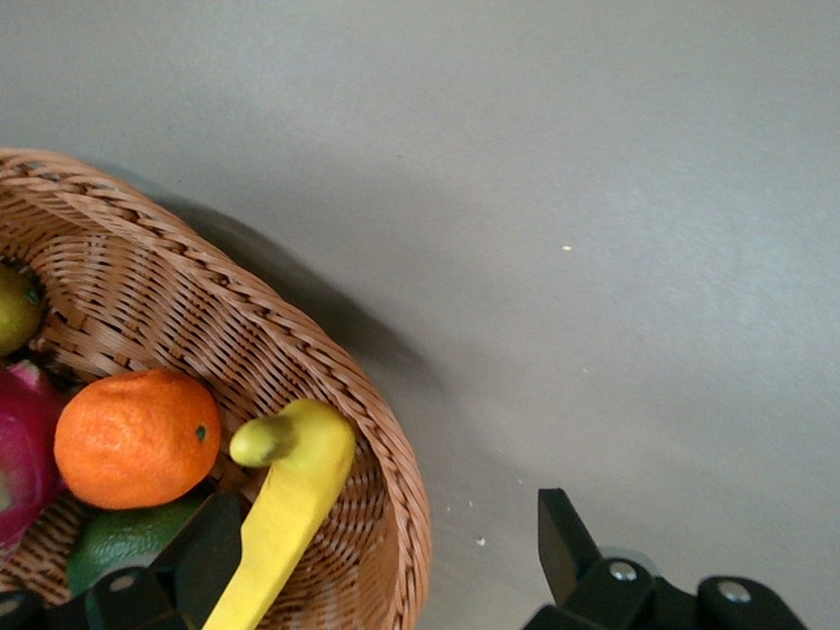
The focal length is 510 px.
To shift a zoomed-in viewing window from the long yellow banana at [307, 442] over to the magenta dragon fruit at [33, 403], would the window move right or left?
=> Left.
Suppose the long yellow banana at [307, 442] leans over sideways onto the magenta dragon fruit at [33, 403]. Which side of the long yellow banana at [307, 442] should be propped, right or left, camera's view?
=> Left.
